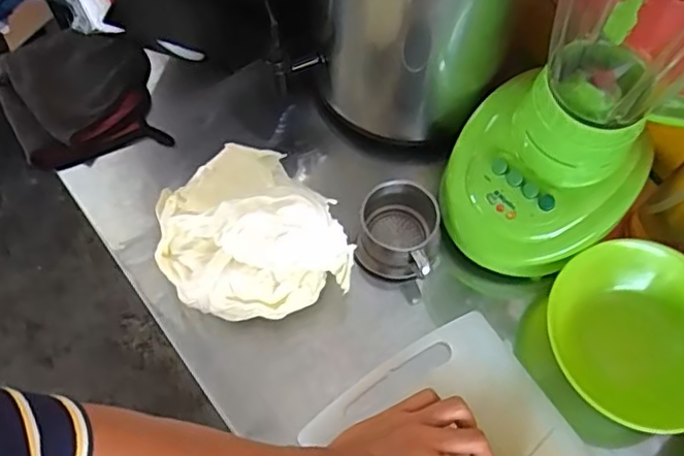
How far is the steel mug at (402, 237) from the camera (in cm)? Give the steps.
Endpoints: (397, 180), (397, 282)
Actual size ≈ 10.2 cm
Apparent size = 282 - 180 = 102 px
Focal length ≈ 630 px
Depth = focal length × actual size / apparent size = 630 × 10.2 / 102 = 63.0 cm
